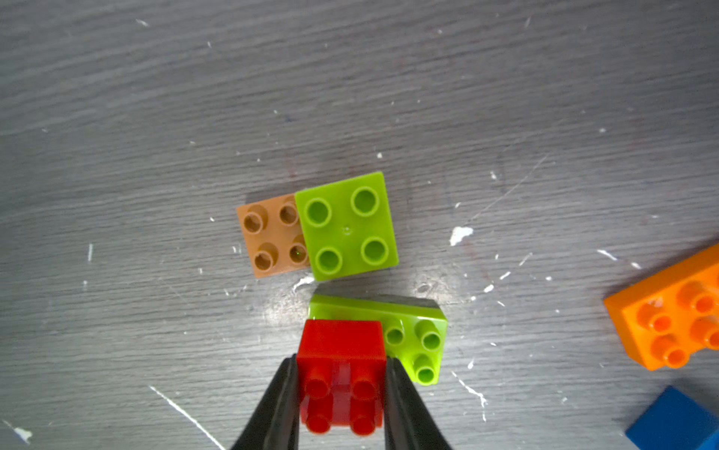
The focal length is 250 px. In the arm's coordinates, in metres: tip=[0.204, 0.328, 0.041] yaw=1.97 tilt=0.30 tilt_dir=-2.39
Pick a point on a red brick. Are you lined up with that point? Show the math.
Red brick: pixel (342, 339)
Where the gripper would land: (351, 370)
Offset right in the image: about -0.004 m
Offset up in the image: about 0.011 m
Image right, in the arm's axes = (cos(yaw), sin(yaw)) = (cos(1.97), sin(1.97)) = (-0.389, 0.921)
Image up, in the arm's axes = (-sin(yaw), cos(yaw)) = (-0.921, -0.389)
Move = offset right * image right + offset up * image up = -0.004 * (-0.389, 0.921) + 0.011 * (-0.921, -0.389) = (-0.009, -0.008) m
Goal = tip + move = (0.204, 0.328) + (-0.009, -0.008) = (0.195, 0.320) m
Distance to move = sqrt((-0.009)^2 + (-0.008)^2) = 0.012 m
Lined up (within 0.02 m)? 0.012 < 0.02, so yes
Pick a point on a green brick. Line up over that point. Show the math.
Green brick: pixel (412, 331)
Where the gripper would land: (351, 370)
Offset right in the image: about 0.025 m
Offset up in the image: about 0.006 m
Image right, in the arm's axes = (cos(yaw), sin(yaw)) = (cos(1.97), sin(1.97)) = (-0.389, 0.921)
Image up, in the arm's axes = (-sin(yaw), cos(yaw)) = (-0.921, -0.389)
Move = offset right * image right + offset up * image up = 0.025 * (-0.389, 0.921) + 0.006 * (-0.921, -0.389) = (-0.015, 0.021) m
Goal = tip + move = (0.204, 0.328) + (-0.015, 0.021) = (0.189, 0.349) m
Distance to move = sqrt((-0.015)^2 + 0.021^2) = 0.026 m
Already lined up (within 0.02 m)? 0.026 >= 0.02, so no
